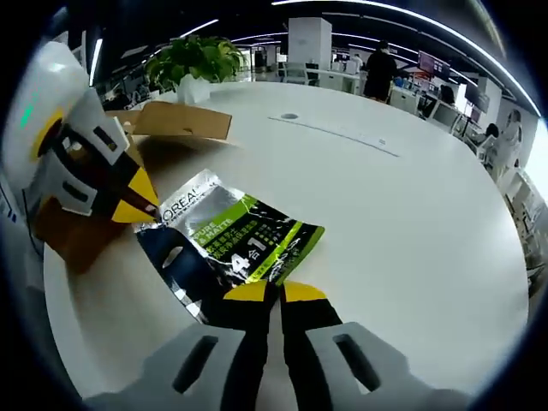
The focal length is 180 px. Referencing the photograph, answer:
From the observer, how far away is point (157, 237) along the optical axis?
0.478 ft

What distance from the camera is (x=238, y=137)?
30.0 centimetres

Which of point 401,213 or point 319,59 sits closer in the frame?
point 401,213

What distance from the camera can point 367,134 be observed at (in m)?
0.32

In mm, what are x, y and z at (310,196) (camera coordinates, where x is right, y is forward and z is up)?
(37, 188, 6)

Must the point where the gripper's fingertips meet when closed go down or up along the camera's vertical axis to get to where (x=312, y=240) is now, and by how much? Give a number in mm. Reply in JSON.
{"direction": "up", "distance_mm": 24}

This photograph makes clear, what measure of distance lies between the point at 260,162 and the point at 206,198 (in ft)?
0.30

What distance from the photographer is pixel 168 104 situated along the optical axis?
0.486ft

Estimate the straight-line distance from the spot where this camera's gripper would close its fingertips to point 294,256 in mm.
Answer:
16

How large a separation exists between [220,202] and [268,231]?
0.206 ft

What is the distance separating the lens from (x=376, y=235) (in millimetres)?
149

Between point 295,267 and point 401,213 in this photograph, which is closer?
point 295,267

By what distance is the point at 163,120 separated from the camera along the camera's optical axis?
0.510 ft

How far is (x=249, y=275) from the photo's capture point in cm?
12.5

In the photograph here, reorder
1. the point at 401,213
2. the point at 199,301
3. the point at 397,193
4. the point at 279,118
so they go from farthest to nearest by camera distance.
the point at 279,118 > the point at 397,193 > the point at 401,213 > the point at 199,301

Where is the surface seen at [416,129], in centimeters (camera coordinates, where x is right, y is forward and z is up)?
(44.9, 40.6, 23.0)

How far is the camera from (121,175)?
0.339ft

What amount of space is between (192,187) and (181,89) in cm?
57.1

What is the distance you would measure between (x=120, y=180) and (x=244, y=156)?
0.568 ft

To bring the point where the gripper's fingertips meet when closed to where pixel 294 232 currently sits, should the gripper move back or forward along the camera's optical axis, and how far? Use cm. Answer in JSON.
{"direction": "forward", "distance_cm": 2.4}

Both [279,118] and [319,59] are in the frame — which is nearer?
[279,118]

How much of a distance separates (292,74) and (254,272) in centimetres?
342.9

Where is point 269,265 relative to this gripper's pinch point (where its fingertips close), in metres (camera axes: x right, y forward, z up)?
(-0.015, 0.003, 0.007)

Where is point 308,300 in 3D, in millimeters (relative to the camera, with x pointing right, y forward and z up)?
(16, 77, -48)

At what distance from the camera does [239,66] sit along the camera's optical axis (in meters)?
0.57

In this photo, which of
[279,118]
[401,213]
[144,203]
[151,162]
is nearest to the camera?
[144,203]

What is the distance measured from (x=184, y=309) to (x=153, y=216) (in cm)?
9.6
